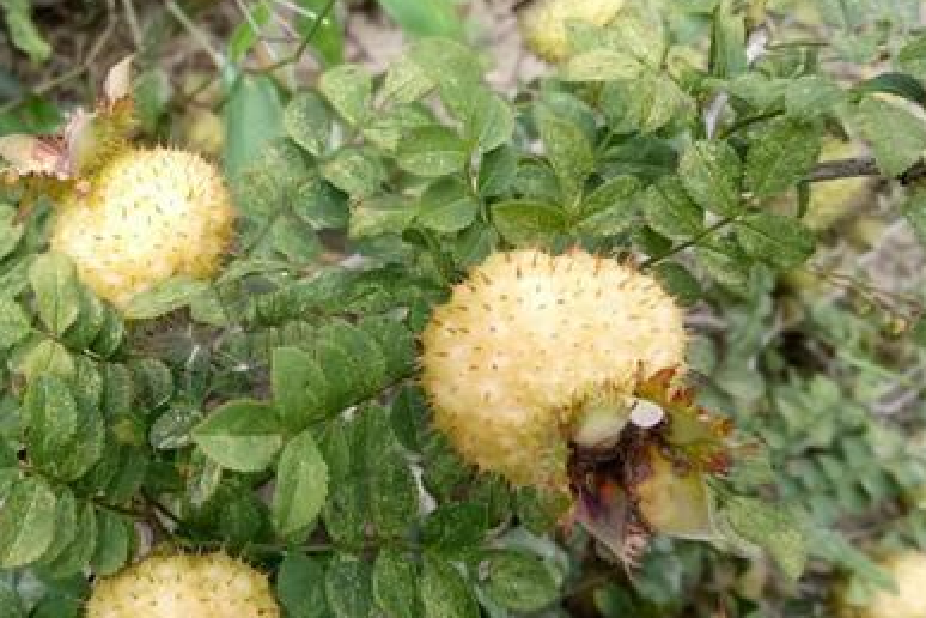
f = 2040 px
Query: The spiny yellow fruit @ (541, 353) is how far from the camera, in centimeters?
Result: 29.4 cm
